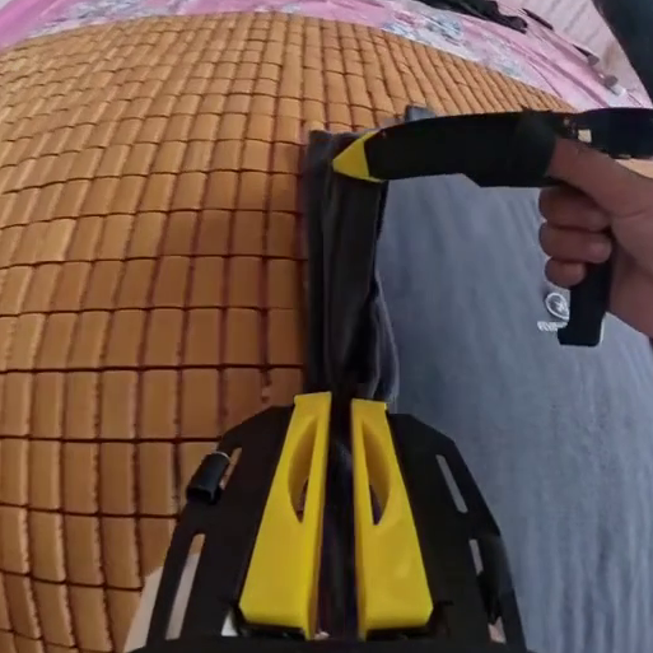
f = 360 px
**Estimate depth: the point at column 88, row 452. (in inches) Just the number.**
7.3

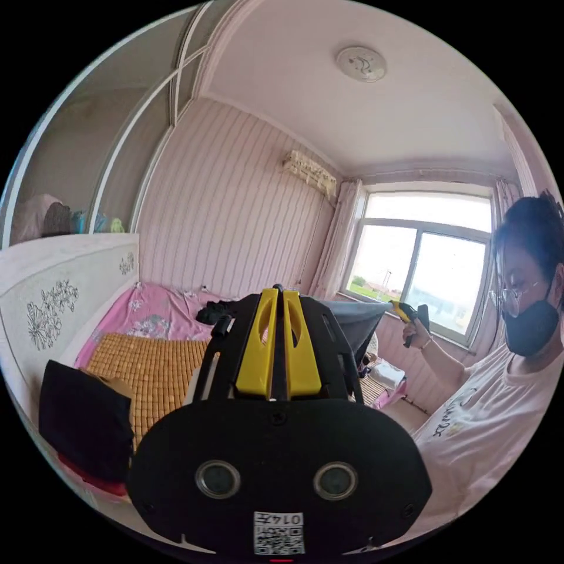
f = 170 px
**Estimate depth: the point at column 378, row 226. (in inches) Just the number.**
99.6

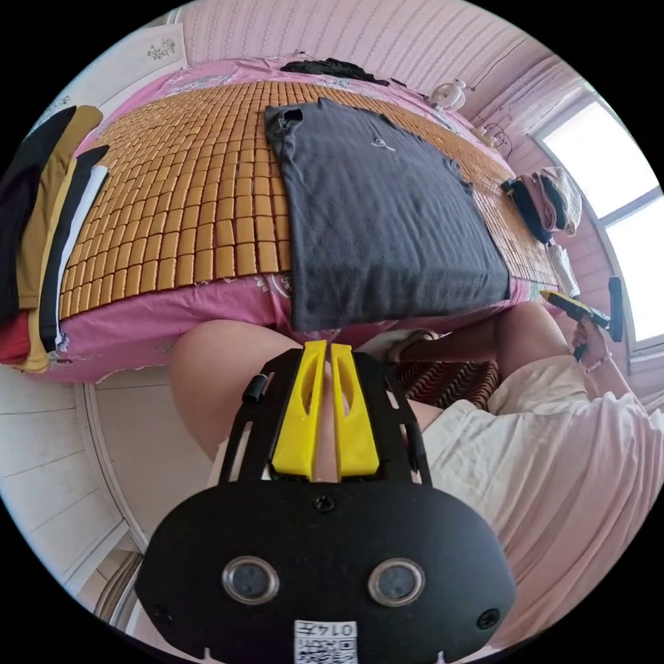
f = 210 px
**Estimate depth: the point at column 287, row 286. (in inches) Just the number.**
10.0

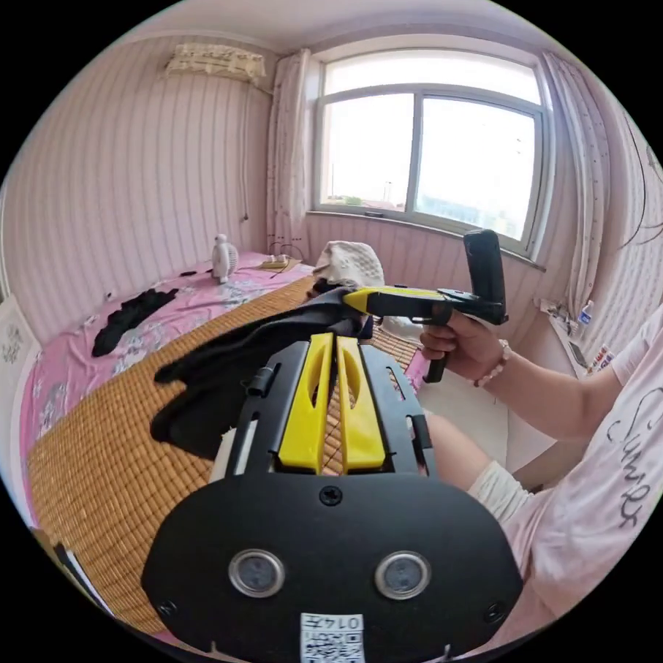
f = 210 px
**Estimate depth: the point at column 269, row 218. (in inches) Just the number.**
89.3

